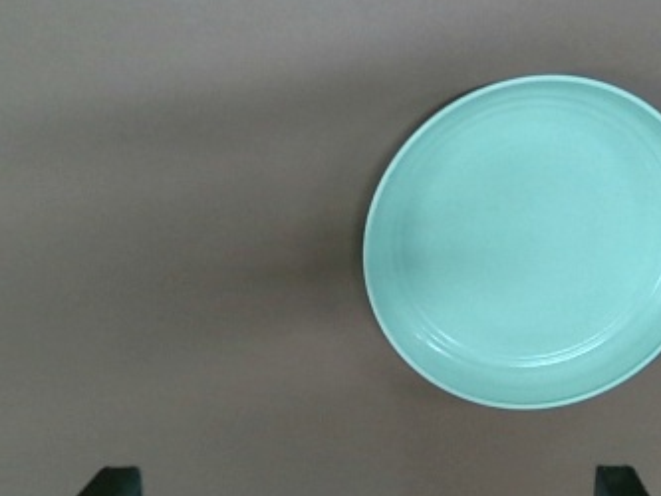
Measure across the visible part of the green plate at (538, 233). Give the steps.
Physical span ~ 19.6 cm
Edges: (537, 76), (537, 407)
Span in pixels = 407 - 76 = 331 px
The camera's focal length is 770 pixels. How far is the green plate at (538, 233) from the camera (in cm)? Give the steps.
Depth = focal length * physical span / span in pixels = 770 * 19.6 / 331 = 45.6 cm
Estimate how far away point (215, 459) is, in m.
0.471
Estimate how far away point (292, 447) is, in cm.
47.4
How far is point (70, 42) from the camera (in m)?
0.396
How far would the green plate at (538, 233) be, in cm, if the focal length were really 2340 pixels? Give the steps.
Depth = focal length * physical span / span in pixels = 2340 * 19.6 / 331 = 138.6 cm
